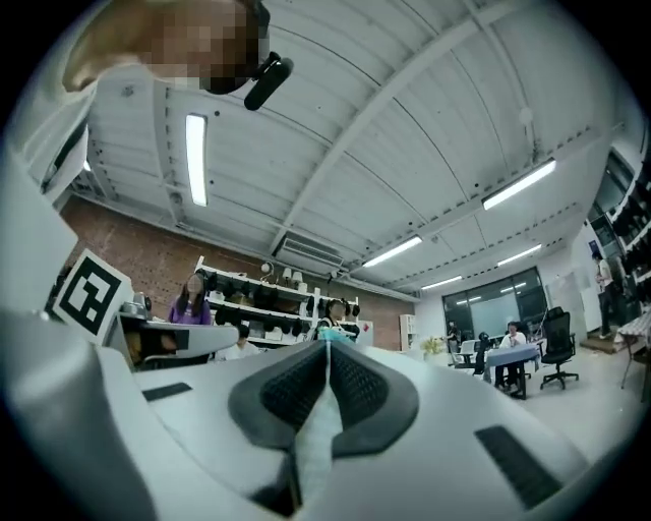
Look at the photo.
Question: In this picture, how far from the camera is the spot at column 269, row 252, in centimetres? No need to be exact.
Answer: 312

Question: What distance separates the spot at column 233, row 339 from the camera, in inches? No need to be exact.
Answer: 6

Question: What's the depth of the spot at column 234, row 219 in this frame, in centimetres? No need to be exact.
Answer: 251

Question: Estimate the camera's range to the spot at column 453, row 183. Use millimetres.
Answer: 1567

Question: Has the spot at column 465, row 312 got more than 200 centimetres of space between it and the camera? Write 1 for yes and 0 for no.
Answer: 1

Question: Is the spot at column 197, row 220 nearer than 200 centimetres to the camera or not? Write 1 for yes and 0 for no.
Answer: 0

